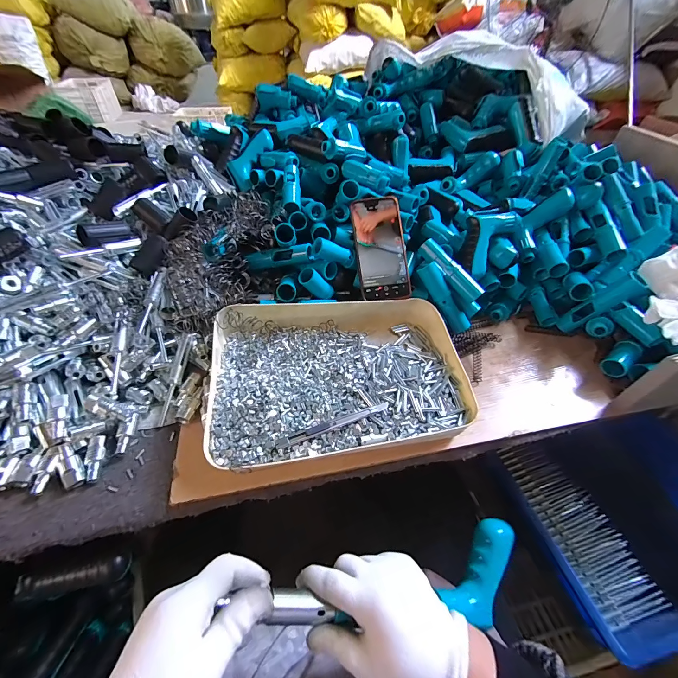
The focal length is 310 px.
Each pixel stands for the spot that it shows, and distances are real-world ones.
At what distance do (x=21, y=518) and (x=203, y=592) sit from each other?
263mm

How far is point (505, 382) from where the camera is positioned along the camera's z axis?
1.572 feet

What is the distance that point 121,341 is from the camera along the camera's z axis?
0.42m

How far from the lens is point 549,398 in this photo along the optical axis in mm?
467

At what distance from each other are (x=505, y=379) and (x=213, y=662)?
46.0cm

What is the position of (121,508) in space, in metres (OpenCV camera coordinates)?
(-0.240, 0.187, 0.346)

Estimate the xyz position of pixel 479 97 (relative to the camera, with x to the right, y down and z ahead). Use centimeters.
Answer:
(31.5, -54.0, 70.4)

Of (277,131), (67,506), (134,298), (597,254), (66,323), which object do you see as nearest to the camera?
(67,506)

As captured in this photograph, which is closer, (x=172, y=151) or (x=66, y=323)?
(x=66, y=323)

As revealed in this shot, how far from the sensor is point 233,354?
440mm

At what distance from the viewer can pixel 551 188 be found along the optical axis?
62.0 centimetres

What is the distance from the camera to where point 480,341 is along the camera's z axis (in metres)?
0.51

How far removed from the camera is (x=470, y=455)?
41.1cm

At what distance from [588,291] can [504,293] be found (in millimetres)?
116

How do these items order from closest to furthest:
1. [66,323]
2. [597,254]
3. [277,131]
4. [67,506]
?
[67,506] → [66,323] → [597,254] → [277,131]

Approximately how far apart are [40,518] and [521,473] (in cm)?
74.2

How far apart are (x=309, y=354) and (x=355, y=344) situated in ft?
0.25

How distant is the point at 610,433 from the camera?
2.118 ft

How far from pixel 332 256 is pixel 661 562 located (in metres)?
0.82

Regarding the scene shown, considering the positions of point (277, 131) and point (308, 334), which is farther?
point (277, 131)

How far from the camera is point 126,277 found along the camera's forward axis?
47.7 centimetres

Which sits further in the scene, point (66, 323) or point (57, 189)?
point (57, 189)

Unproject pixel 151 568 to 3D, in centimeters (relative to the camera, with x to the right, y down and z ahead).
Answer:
(-31.1, 38.1, 52.1)
